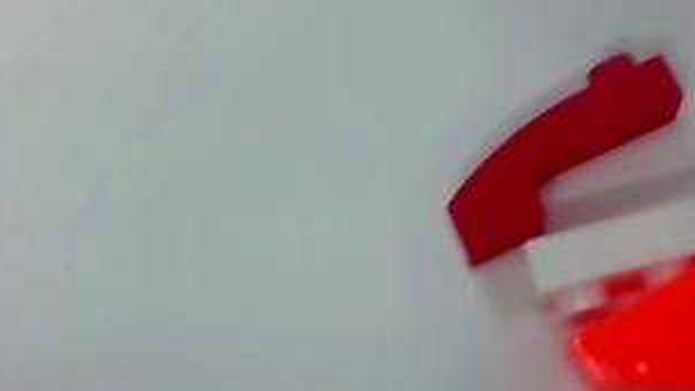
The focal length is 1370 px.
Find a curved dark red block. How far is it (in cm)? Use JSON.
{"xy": [627, 96], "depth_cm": 24.9}
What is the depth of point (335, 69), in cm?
27.3
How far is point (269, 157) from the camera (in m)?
0.271
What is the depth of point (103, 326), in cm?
26.7
